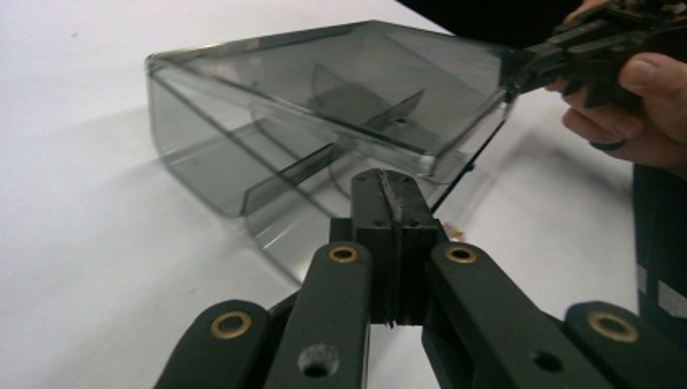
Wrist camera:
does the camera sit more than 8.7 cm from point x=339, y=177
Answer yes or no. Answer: yes
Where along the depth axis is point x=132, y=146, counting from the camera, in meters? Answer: 0.171
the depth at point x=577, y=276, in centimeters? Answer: 21.2
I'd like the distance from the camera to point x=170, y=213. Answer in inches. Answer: 6.0
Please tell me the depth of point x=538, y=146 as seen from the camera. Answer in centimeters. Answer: 33.2
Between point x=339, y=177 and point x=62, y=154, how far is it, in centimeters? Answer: 13.1
